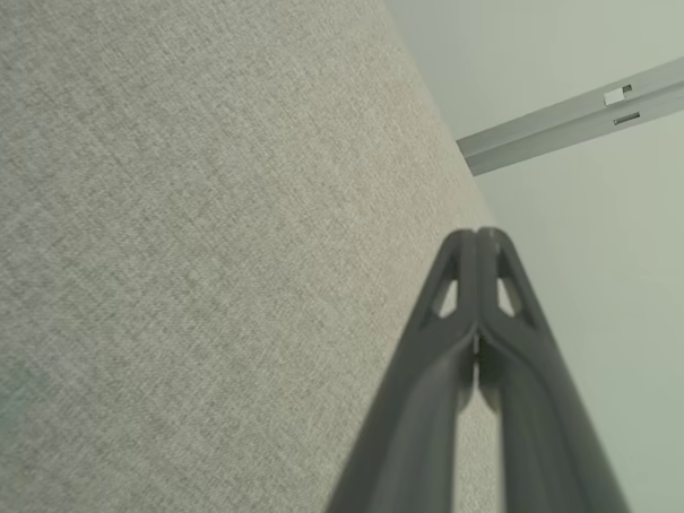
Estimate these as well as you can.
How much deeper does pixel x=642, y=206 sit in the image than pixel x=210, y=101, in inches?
19.3
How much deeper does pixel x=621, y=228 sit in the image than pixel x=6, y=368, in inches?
23.4
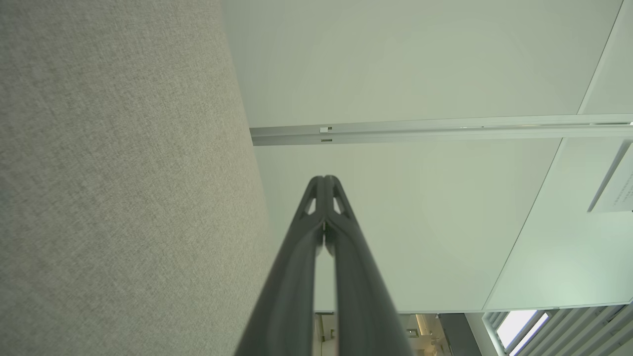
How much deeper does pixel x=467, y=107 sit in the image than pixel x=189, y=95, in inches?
16.6
